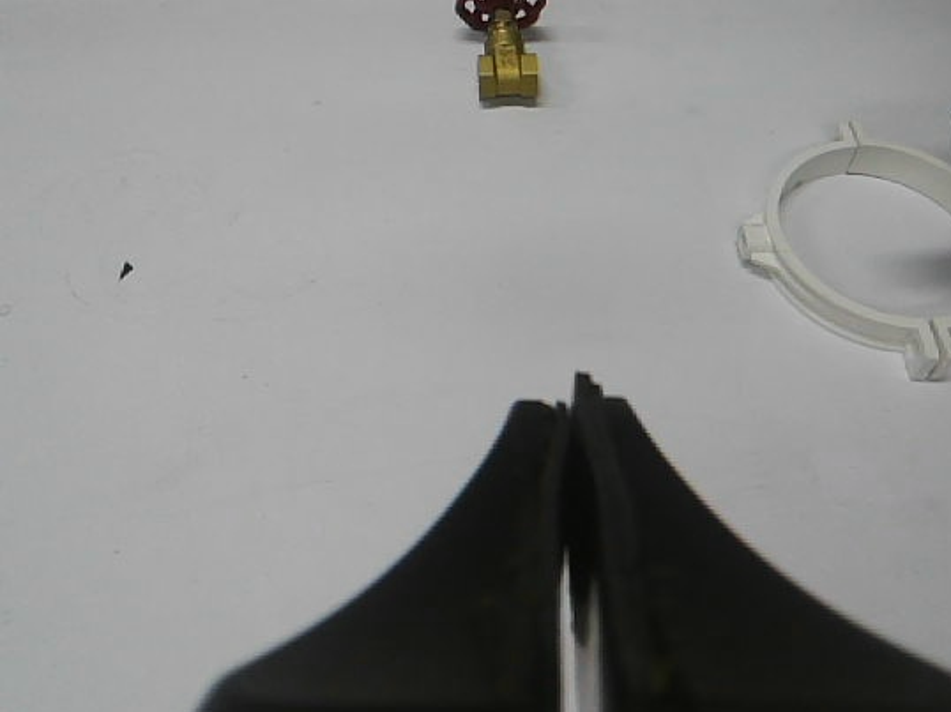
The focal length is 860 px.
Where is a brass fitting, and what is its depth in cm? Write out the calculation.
Position in the image: (508, 68)
Edges: (485, 54), (532, 54)
Apparent size = 532 - 485 = 47 px
Actual size ~ 2.7 cm
Distance = focal length * actual size / apparent size = 860 * 2.7 / 47 = 49.4 cm
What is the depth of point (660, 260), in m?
0.431
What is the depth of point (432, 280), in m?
0.415
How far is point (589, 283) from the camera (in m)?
0.420
